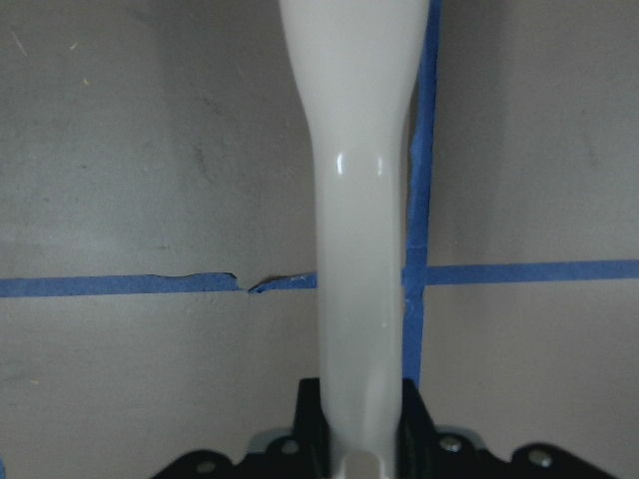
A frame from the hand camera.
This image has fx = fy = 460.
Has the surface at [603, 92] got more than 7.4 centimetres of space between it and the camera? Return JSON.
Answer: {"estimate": true}
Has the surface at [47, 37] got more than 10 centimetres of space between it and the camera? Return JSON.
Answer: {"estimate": true}
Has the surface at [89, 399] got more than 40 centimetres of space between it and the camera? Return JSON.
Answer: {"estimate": false}
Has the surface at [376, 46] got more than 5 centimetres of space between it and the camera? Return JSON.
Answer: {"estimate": true}
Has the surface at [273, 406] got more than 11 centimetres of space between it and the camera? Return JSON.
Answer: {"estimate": true}
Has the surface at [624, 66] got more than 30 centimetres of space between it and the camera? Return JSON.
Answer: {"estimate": false}
